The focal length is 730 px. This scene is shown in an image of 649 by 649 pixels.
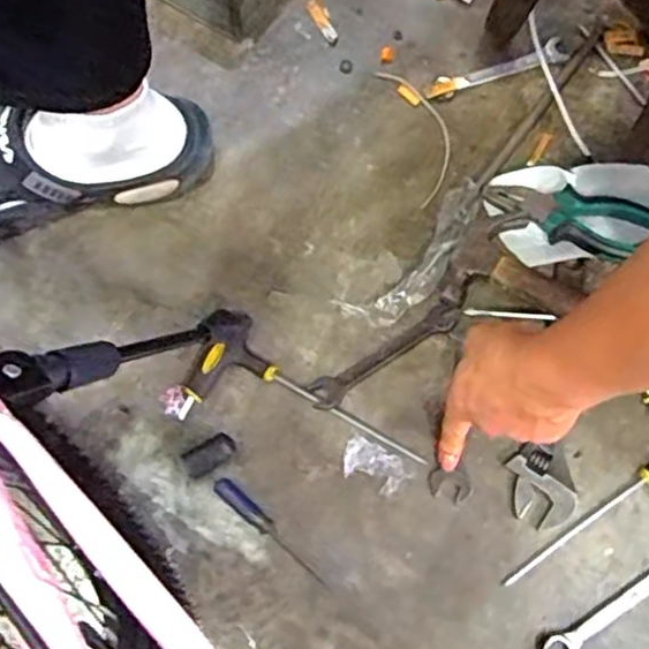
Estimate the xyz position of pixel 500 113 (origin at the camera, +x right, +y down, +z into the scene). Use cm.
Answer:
(17.0, -20.4, 70.4)

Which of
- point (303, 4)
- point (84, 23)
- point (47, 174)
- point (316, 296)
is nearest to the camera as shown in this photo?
point (84, 23)

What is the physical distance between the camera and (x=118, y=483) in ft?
2.00

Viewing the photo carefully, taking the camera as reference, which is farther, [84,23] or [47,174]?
[47,174]

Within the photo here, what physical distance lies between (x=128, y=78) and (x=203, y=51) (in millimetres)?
235

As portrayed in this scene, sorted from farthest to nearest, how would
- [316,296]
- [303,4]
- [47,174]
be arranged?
[303,4], [316,296], [47,174]

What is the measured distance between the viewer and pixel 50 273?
0.66 m

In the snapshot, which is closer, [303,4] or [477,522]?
[477,522]

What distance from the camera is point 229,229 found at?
672mm

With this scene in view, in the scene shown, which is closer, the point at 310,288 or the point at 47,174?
the point at 47,174

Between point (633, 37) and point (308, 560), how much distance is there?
582mm

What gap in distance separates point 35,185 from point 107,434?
213mm

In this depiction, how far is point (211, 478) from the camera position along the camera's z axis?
2.008 ft

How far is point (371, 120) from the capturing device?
703 millimetres

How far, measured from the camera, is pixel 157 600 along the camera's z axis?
399 mm

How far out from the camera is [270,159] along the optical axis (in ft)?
2.27

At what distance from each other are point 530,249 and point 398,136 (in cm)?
16.5

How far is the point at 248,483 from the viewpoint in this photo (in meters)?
0.62

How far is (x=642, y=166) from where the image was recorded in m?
0.61

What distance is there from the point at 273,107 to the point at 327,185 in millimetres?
97

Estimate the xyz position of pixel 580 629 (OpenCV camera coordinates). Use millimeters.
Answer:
(206, 245, 587)

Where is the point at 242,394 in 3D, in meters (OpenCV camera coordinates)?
(-0.070, 0.061, 0.634)

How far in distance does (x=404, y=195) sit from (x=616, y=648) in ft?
1.39
